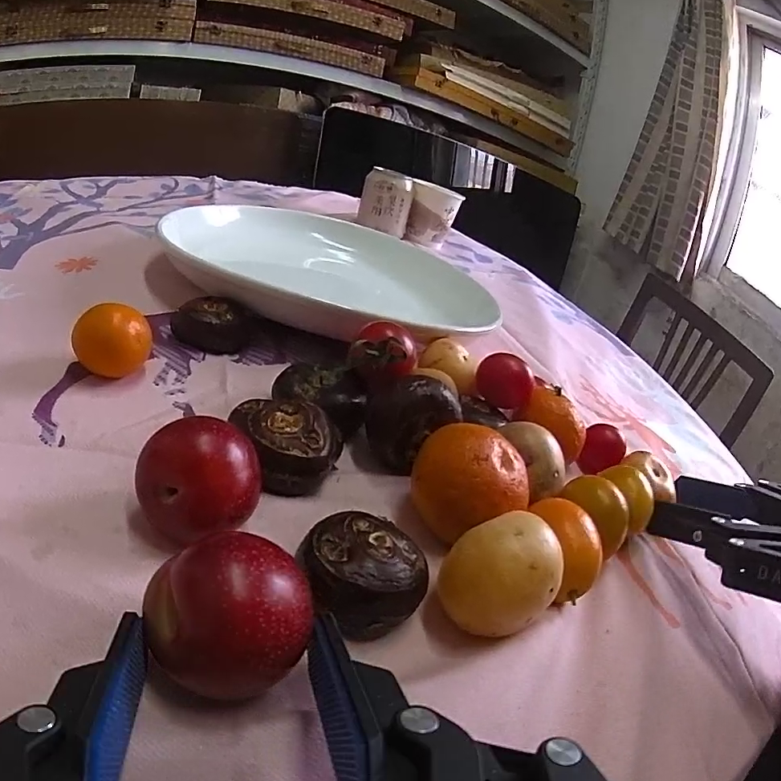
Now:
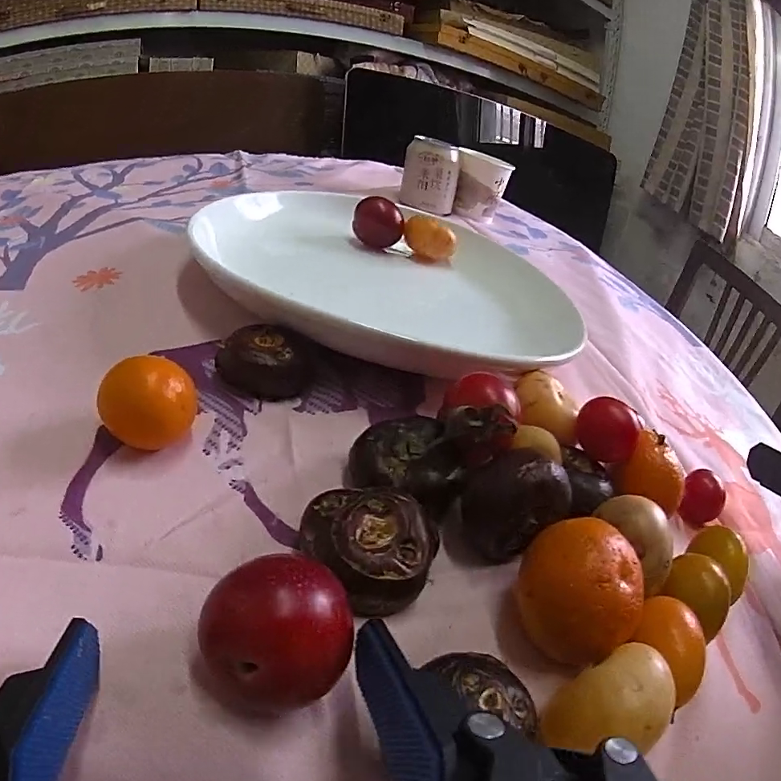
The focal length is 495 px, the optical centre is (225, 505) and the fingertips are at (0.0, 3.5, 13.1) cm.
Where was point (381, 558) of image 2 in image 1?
[288, 439]
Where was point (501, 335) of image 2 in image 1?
[418, 310]
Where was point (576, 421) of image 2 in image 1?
[476, 375]
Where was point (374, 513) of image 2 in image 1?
[285, 412]
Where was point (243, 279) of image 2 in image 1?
[197, 258]
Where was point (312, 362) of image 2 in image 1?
[250, 328]
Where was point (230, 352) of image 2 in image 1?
[182, 314]
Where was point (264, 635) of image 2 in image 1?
[185, 465]
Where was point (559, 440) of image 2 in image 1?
[459, 386]
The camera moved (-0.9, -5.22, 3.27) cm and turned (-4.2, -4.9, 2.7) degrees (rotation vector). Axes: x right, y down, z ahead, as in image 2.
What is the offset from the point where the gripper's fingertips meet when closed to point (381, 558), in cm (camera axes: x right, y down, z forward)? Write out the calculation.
Same point in image 1: (288, 439)
Lens distortion: small
Without the rotation = (288, 439) rotated by (4.2, 4.9, -2.7) degrees = (329, 396)
Parallax in y = 396 − 558 = -162 px
Pixels from centre = 396 − 505 = -109 px
Depth = (focal length × move down − pixels from centre × move ahead) / parallax = (495 × (-5.22) − (-109) × 3.27) / (-162) = (-2583.9 − (-356.43)) / (-162) = -2227.47 / (-162) = 13.7 cm
Right of the camera ≈ 4.5 cm
Down from the camera ≈ 1.5 cm
Offset = (right, down, depth) − fingertips = (4.5, 1.5, 13.7) − (0.0, 3.5, 13.1) = (4.5, -2.0, 0.6) cm
Between the fingers? maybe
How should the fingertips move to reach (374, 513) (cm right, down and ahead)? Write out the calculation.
Same point in image 1: (285, 412)
Lens distortion: small
Without the rotation = (285, 412) rotated by (4.2, 4.9, -2.7) degrees = (324, 368)
Parallax in y = 368 − 513 = -145 px
Pixels from centre = 368 − 505 = -137 px
Depth = (focal length × move down − pixels from centre × move ahead) / parallax = (495 × (-5.22) − (-137) × 3.27) / (-145) = (-2583.9 − (-447.99)) / (-145) = -2135.91 / (-145) = 14.7 cm
Right of the camera ≈ 4.6 cm
Down from the camera ≈ 0.2 cm
Offset = (right, down, depth) − fingertips = (4.6, 0.2, 14.7) − (0.0, 3.5, 13.1) = (4.6, -3.3, 1.6) cm
Between the fingers? no
